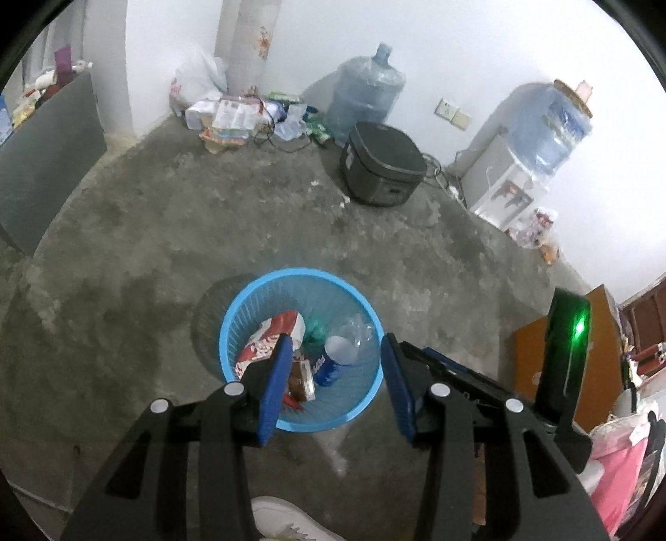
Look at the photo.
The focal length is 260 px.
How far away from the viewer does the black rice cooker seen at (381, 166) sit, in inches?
Approximately 25.2 inches.
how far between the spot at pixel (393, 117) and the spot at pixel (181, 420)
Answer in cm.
Just about 123.4 centimeters.
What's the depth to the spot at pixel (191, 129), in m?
Estimated at 0.780 meters.
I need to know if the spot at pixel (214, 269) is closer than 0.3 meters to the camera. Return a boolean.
false
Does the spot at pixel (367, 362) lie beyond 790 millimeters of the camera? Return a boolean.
false
